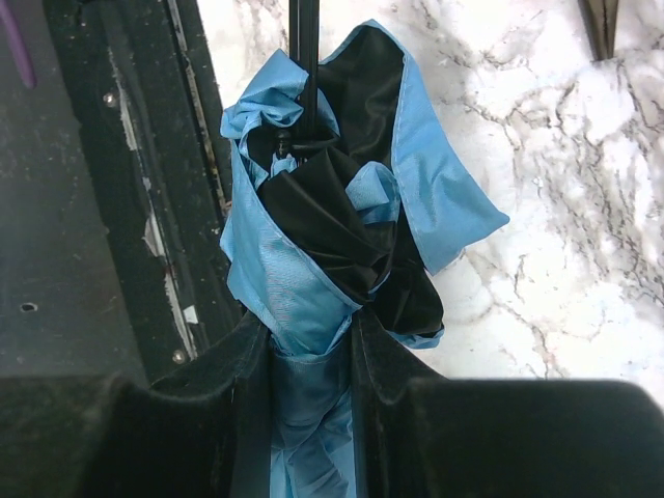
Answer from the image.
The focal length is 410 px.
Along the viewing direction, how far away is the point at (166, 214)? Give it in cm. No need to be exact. About 36 centimetres.
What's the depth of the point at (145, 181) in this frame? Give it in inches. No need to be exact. About 14 inches from the camera.
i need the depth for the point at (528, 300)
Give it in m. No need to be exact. 0.28 metres, roughly.
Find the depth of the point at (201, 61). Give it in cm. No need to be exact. That's 33 centimetres.
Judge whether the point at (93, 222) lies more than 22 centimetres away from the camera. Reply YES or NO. YES
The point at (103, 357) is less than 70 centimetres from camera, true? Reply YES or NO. YES
